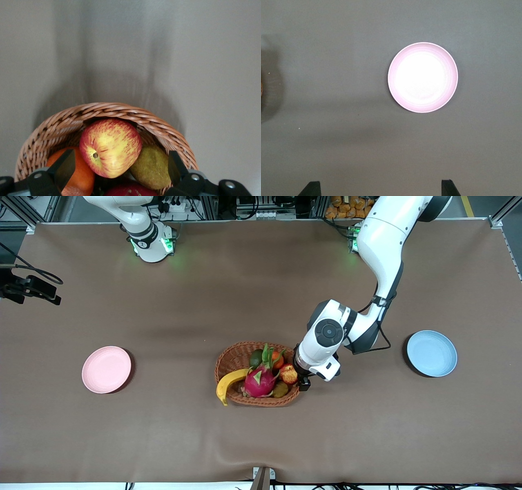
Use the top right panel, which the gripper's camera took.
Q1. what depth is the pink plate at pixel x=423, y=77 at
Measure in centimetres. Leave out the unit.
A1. 59.0

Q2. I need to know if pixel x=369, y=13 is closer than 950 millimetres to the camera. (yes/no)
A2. yes

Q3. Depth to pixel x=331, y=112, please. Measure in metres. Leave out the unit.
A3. 0.615

